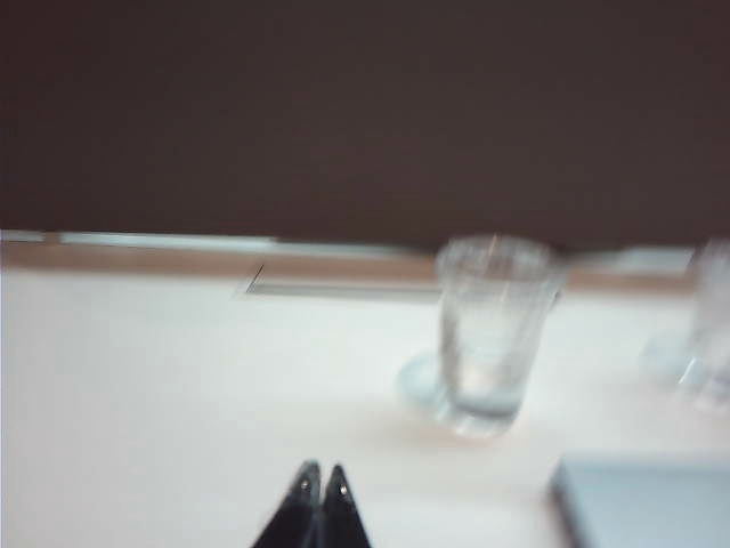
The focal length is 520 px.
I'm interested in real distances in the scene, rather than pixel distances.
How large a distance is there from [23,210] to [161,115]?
0.276 meters

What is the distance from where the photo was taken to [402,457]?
0.380m

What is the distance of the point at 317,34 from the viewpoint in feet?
2.132

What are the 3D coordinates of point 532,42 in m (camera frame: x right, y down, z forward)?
(0.194, -0.287, 0.642)

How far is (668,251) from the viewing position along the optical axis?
2.472ft

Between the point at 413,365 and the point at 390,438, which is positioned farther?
the point at 413,365

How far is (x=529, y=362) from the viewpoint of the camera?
1.319ft

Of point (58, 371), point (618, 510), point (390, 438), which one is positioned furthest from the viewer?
point (58, 371)

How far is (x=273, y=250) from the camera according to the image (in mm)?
790

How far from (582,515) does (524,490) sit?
5.1 centimetres

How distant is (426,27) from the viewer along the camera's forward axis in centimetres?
64.0

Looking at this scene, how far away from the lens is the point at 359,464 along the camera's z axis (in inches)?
14.63

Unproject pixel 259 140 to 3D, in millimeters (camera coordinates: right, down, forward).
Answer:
(-159, -185, 714)

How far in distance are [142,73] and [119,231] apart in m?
0.237

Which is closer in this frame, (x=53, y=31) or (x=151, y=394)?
(x=151, y=394)

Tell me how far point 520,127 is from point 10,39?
67.6 centimetres

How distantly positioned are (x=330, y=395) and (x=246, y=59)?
45.7 cm

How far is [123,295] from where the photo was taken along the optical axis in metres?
0.629

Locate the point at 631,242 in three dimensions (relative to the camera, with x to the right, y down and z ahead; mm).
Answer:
(370, -47, 751)

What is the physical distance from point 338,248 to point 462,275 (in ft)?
1.415

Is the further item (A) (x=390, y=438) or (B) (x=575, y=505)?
(A) (x=390, y=438)

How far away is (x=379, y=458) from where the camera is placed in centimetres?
37.7

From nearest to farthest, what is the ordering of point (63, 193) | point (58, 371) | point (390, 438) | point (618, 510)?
point (618, 510), point (390, 438), point (58, 371), point (63, 193)
